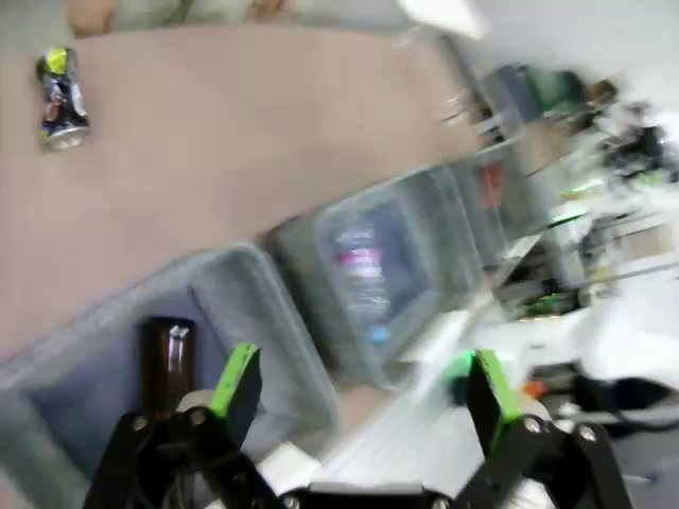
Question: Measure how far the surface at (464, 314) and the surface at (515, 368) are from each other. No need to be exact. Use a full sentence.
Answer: Measured point to point, the surface at (464, 314) and the surface at (515, 368) are 442 millimetres apart.

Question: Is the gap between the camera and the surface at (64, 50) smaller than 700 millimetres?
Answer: yep

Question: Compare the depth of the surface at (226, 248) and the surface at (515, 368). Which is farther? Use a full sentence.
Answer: Depth comparison of the surface at (226, 248) and the surface at (515, 368): the farther is the surface at (515, 368).

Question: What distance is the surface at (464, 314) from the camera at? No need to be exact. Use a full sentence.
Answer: The surface at (464, 314) lies at roughly 552 millimetres from the camera.

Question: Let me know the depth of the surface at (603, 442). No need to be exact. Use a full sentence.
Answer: Along the camera's viewing axis, the surface at (603, 442) is 82 millimetres out.

